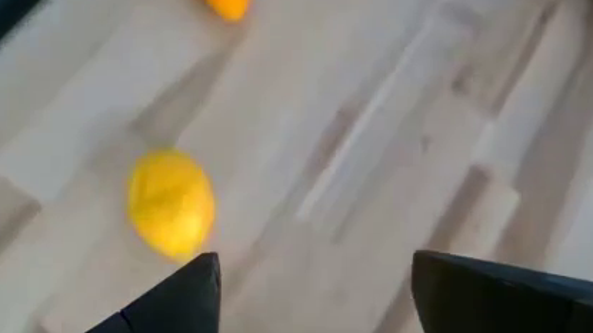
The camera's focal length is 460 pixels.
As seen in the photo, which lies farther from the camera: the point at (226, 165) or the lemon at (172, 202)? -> Depth comparison of the point at (226, 165) and the lemon at (172, 202): the farther is the point at (226, 165).
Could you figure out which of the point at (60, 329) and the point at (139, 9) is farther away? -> In this photo, of the point at (60, 329) and the point at (139, 9), the more distant one is the point at (139, 9).
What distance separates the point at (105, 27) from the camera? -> Looking through the camera, the point at (105, 27) is about 32.1 centimetres away.
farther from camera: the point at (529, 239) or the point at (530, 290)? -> Of the point at (529, 239) and the point at (530, 290), the one sitting further away is the point at (529, 239).
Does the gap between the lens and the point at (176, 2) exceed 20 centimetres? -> yes
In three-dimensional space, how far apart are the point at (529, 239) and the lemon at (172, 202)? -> The point at (529, 239) and the lemon at (172, 202) are 25.4 centimetres apart.
